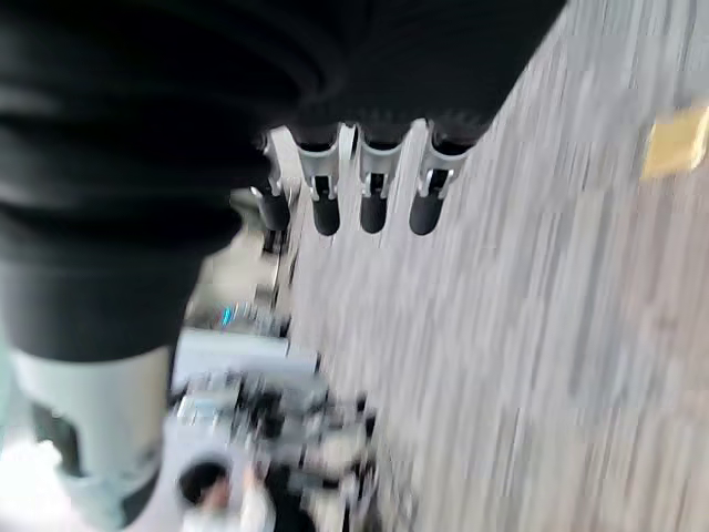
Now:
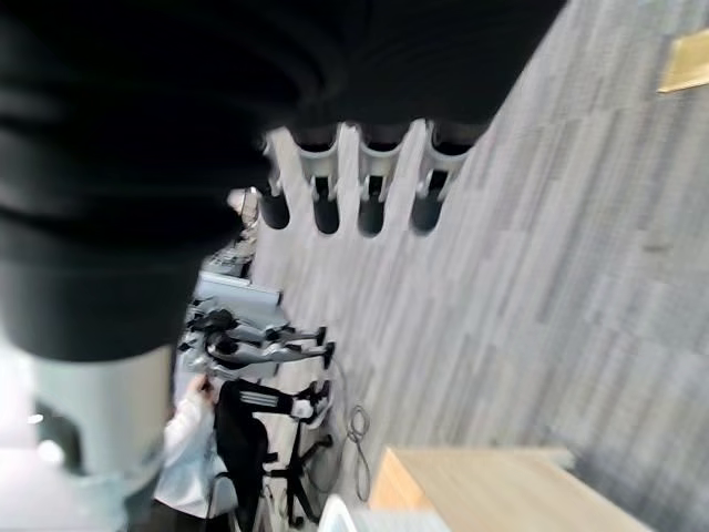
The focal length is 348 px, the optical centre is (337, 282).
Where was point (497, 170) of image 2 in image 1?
[507, 243]
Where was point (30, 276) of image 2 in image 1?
on the gripper
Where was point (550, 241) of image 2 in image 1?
[567, 313]
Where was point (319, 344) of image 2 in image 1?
[360, 411]
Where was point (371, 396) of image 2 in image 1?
[417, 471]
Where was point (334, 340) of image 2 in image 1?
[374, 409]
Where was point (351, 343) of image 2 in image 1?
[391, 411]
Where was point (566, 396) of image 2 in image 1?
[607, 475]
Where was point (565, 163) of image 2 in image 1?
[568, 238]
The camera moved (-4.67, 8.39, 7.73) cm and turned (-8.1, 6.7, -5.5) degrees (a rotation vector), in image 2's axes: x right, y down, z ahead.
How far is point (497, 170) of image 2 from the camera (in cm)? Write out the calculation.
In image 1: (507, 243)
Lens distortion: small
Without the rotation = (507, 243) rotated by (8.1, -6.7, 5.5) degrees = (467, 210)
Parallax in y = 210 - 170 = 40 px
Pixels from centre = 210 - 282 = -72 px
Depth = (focal length * move down - pixels from centre * move ahead) / parallax = (348 * 8.39 - (-72) * 7.73) / 40 = (2919.72 - (-556.56)) / 40 = 3476.28 / 40 = 86.9 cm
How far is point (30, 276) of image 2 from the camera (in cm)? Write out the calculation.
In image 1: it moves with the camera, so can't triangulate
Estimated depth ~ 5.9 cm
